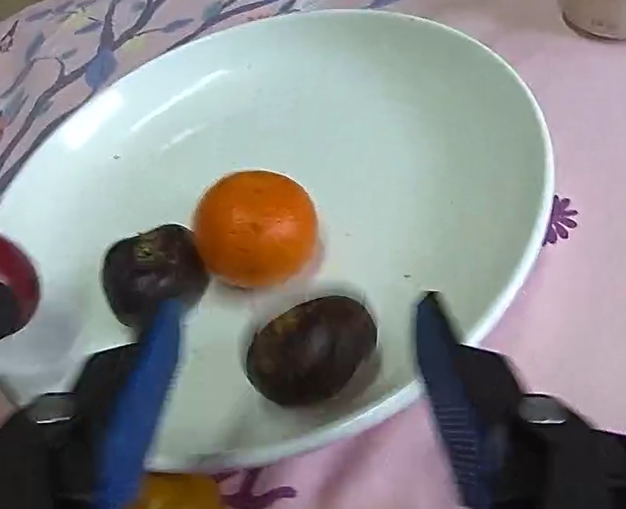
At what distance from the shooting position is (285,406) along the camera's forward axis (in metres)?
0.17

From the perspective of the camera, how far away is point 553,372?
0.562 ft

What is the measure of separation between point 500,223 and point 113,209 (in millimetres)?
192

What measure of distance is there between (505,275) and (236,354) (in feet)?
0.33

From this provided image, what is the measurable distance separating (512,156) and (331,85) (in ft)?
0.40

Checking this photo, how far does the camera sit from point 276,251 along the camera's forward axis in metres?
0.19

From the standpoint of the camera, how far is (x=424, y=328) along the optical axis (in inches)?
4.19

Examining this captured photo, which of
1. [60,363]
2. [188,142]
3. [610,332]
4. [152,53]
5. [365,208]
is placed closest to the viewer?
[610,332]

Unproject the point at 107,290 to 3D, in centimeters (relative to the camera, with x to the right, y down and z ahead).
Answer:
(-8.3, 1.7, 21.3)

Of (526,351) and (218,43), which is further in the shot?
(218,43)

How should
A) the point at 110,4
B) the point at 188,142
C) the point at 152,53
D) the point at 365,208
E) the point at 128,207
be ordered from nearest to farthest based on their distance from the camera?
the point at 365,208 < the point at 128,207 < the point at 188,142 < the point at 152,53 < the point at 110,4

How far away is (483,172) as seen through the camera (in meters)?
0.21

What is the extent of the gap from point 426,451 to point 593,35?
0.820ft

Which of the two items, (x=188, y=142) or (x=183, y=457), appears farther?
(x=188, y=142)

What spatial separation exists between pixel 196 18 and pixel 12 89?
0.606 ft

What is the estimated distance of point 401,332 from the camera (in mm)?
185

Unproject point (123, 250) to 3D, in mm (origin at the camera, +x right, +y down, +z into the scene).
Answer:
(-77, 0, 214)

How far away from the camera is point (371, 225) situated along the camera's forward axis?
0.23m

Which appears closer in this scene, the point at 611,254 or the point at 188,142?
the point at 611,254

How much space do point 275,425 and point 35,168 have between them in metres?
0.20

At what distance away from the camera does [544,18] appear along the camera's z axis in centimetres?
29.2

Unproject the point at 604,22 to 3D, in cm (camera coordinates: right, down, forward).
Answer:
(16.6, -12.4, 25.6)

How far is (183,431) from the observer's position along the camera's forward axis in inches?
7.07
